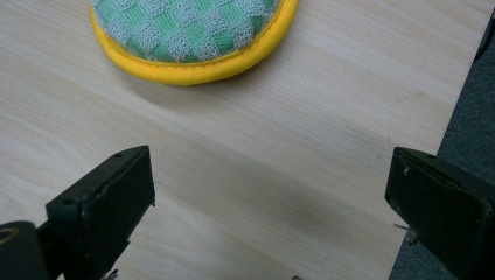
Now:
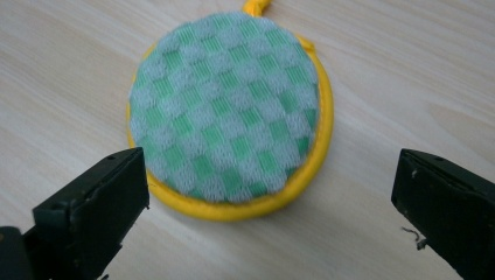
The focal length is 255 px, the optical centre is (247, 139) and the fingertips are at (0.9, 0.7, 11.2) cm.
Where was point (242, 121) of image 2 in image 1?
out of view
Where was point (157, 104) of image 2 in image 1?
out of view
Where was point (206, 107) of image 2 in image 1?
out of view
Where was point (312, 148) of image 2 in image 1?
[279, 6]
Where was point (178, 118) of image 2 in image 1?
out of view
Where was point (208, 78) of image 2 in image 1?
out of view
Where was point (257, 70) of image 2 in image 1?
out of view
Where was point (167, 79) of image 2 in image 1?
out of view
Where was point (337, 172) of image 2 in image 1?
[308, 42]
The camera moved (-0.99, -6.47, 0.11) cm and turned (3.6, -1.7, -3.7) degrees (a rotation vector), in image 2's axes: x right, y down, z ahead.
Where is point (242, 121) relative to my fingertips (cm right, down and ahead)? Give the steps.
Same point in image 1: out of view, so can't triangulate
Estimated depth ~ 12.7 cm
Right of the camera = (x - centre x) * depth / focal length = (242 - 247) * 12.7 / 255 = -0.2 cm
Down from the camera = (y - centre y) * depth / focal length = (121 - 139) * 12.7 / 255 = -0.9 cm
Offset = (right, down, depth) - fingertips = (-0.2, -0.9, 12.7) - (0.9, 0.7, 11.2) = (-1.1, -1.6, 1.5) cm
Would closing now pinch that exact spot? no
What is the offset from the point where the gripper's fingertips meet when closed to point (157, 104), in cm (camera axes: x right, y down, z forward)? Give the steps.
Same point in image 1: out of view, so can't triangulate
Estimated depth ~ 13.2 cm
Right of the camera = (x - centre x) * depth / focal length = (157 - 247) * 13.2 / 255 = -4.7 cm
Down from the camera = (y - centre y) * depth / focal length = (104 - 139) * 13.2 / 255 = -1.8 cm
Offset = (right, down, depth) - fingertips = (-4.7, -1.8, 13.2) - (0.9, 0.7, 11.2) = (-5.6, -2.5, 2.0) cm
Would closing now pinch that exact spot? no
